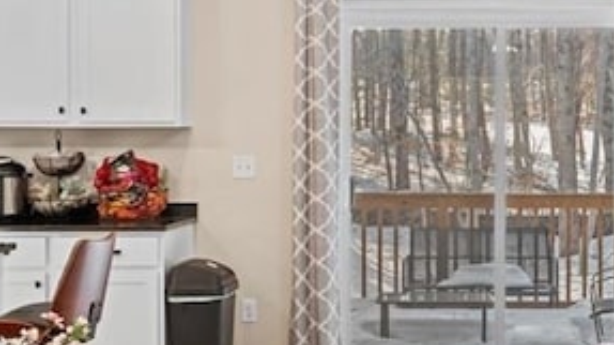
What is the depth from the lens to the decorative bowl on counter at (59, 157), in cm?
627.0
